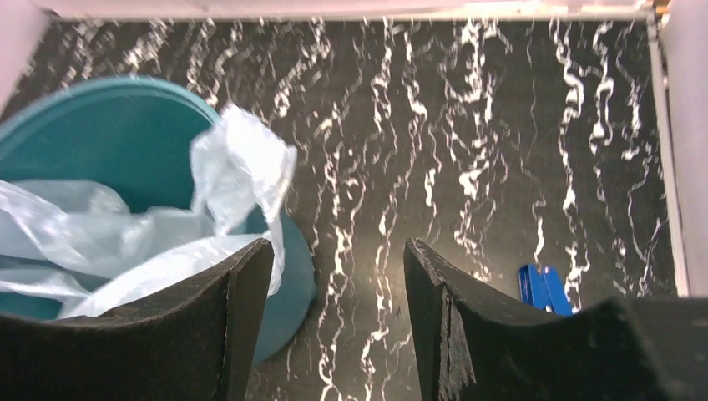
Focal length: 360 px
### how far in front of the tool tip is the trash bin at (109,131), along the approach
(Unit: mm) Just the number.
168

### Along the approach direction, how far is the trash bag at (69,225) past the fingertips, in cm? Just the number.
8.0

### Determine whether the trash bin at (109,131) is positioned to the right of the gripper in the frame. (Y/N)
N

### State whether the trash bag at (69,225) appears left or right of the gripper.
left

